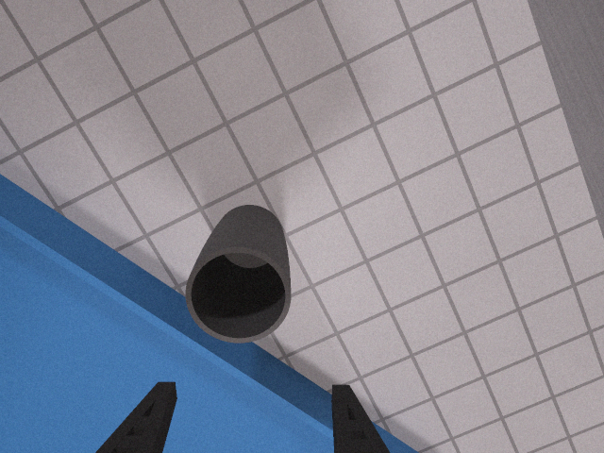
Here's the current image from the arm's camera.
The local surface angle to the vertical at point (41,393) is 90 degrees.
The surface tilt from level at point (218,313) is 89 degrees.
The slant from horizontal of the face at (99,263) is 90 degrees.
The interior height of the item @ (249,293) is 51 millimeters.
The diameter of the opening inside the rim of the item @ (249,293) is 28 millimeters.
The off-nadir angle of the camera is 18 degrees.
